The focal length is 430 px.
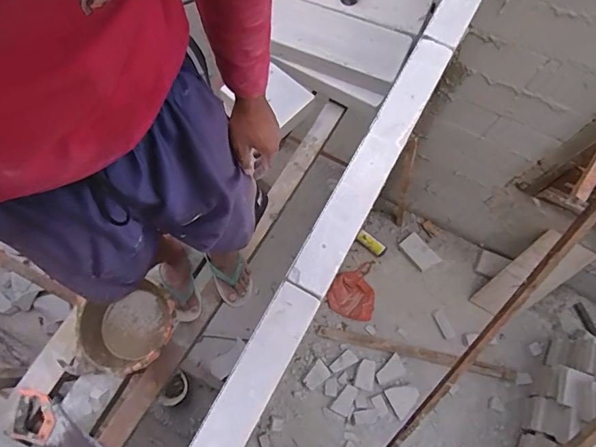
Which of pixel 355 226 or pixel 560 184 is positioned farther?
pixel 560 184

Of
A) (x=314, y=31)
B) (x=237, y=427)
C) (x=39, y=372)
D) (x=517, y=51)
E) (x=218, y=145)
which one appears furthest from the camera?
(x=517, y=51)

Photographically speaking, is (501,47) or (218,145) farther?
(501,47)

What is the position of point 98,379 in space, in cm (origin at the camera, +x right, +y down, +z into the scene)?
(-56.9, 44.5, 120.4)

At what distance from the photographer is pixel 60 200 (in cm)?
50.4

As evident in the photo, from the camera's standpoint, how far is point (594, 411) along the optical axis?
2.289m

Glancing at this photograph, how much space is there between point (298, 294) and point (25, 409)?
0.936m

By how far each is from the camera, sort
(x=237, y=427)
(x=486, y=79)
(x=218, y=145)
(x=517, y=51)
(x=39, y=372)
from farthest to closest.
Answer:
(x=486, y=79) > (x=517, y=51) > (x=39, y=372) > (x=237, y=427) > (x=218, y=145)

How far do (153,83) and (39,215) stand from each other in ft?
0.889

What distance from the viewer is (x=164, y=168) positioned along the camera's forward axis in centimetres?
56.2

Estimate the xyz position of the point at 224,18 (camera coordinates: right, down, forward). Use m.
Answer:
(-0.085, -0.235, 0.487)

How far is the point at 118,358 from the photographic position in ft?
3.784

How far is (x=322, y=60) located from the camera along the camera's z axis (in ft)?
4.785

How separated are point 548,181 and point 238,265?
1731mm

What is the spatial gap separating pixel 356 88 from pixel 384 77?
96 millimetres

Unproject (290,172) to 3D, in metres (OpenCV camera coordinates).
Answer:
(-0.027, -0.177, 1.492)

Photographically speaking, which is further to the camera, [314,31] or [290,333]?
[314,31]

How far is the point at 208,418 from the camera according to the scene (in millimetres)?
710

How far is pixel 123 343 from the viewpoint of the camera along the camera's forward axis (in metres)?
1.180

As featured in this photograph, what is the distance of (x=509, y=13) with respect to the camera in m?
1.505

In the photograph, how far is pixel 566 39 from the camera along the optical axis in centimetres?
150.4

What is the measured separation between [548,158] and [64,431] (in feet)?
7.284

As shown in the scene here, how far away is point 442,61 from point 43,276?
8.035 ft
